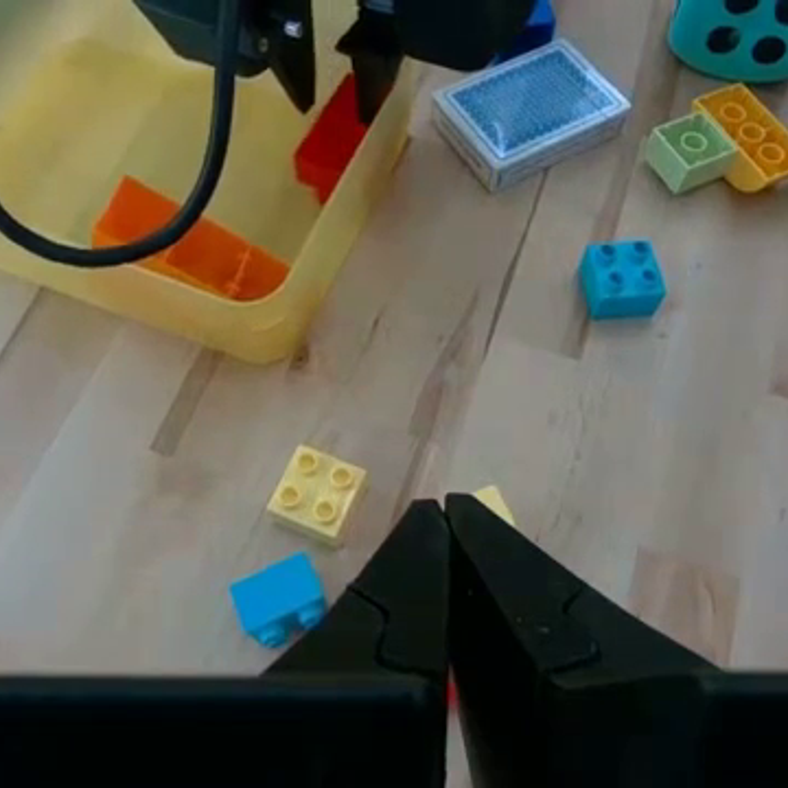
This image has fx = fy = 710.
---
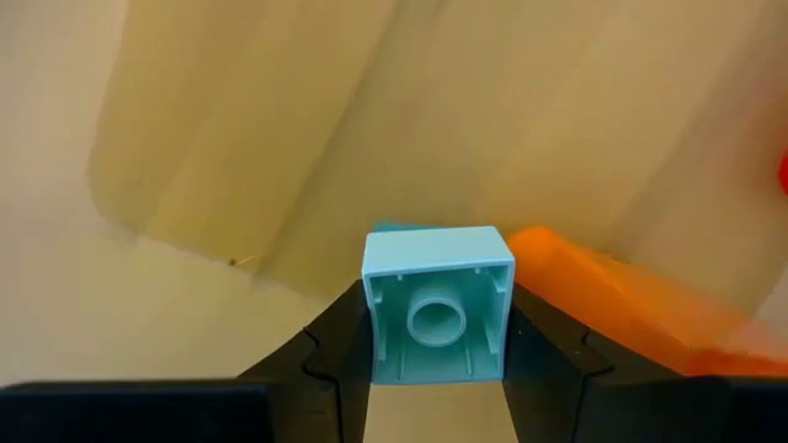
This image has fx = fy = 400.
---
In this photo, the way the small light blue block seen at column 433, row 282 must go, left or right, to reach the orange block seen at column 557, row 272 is right.
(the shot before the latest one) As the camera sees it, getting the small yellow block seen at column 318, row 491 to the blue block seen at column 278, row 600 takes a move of 12 mm to the left, 37 mm down and 31 mm back.
